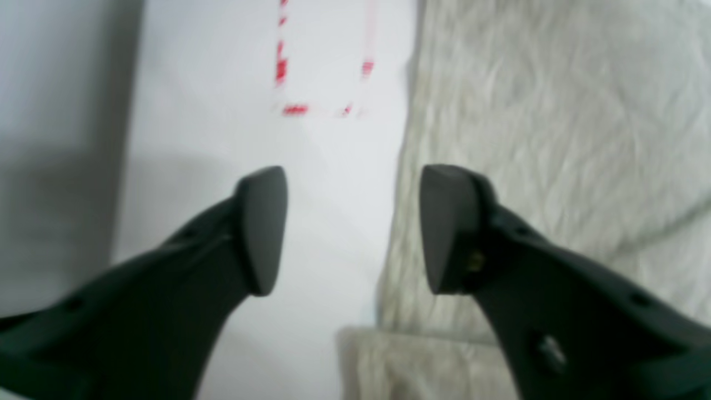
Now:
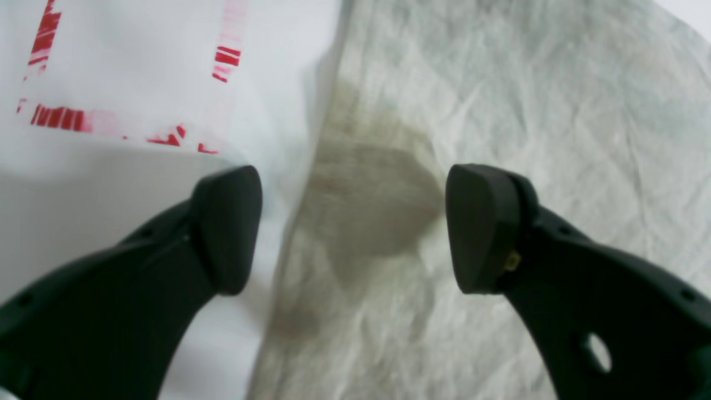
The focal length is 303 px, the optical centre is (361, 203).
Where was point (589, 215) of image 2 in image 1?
[586, 122]
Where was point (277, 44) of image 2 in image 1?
[384, 57]
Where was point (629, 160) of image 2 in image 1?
[614, 83]
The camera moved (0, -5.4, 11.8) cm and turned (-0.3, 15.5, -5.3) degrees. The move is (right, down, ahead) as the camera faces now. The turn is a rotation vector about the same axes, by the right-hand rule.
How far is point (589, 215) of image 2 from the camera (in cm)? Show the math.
Match in image 1: (586, 122)
Lens distortion: small
Without the rotation = (586, 122) rotated by (0.3, -15.5, 5.3) degrees = (483, 147)
Parallax in x = 483 - 589 = -106 px
Pixels from centre = 483 - 361 = 122 px
Depth = (focal length · move right - pixels from centre · move ahead) / parallax = (303 · 0 - 122 · 11.8) / (-106) = (0 - 1439.6) / (-106) = -1439.6 / (-106) = 13.6 cm
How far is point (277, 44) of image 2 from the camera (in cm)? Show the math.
Match in image 1: (384, 57)
Lens distortion: small
Without the rotation = (384, 57) rotated by (0.3, -15.5, 5.3) degrees = (315, 52)
Parallax in x = 315 - 277 = 38 px
Pixels from centre = 315 - 361 = -46 px
Depth = (focal length · move right - pixels from centre · move ahead) / parallax = (303 · 0 - (-46) · 11.8) / 38 = (0 - (-542.8)) / 38 = 542.8 / 38 = 14.3 cm
